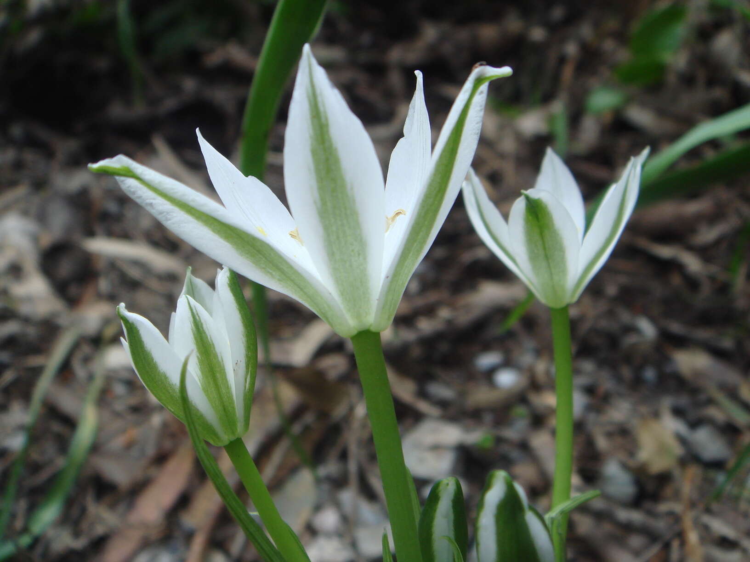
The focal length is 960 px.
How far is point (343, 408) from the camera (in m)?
0.173
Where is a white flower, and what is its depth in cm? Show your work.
Pixel: (326, 201)
Edges: (170, 228), (467, 169)
Size in pixels = sqrt((467 - 170)**2 + (228 - 169)**2) = 303 px
Real size ~ 2.6 cm
Distance from the camera = focal length * real size / size in pixels = 960 * 2.6 / 303 = 8.2 cm
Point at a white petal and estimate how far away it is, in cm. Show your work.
Pixel: (335, 189)
Edges: (306, 46), (364, 327)
Size in pixels = sqrt((364 - 306)**2 + (327 - 46)**2) = 287 px
Real size ~ 2.4 cm
Distance from the camera = focal length * real size / size in pixels = 960 * 2.4 / 287 = 8.0 cm
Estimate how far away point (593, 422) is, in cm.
17.1
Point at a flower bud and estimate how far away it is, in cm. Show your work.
Pixel: (207, 353)
Edges: (187, 270), (224, 444)
Size in pixels = sqrt((224 - 187)**2 + (444 - 270)**2) = 178 px
Real size ~ 1.7 cm
Distance from the camera = focal length * real size / size in pixels = 960 * 1.7 / 178 = 9.2 cm
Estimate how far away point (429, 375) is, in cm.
18.5
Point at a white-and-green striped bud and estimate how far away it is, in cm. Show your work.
Pixel: (555, 229)
Edges: (485, 243), (634, 207)
Size in pixels = sqrt((634 - 485)**2 + (243 - 207)**2) = 153 px
Real size ~ 1.6 cm
Distance from the camera = focal length * real size / size in pixels = 960 * 1.6 / 153 = 10.0 cm
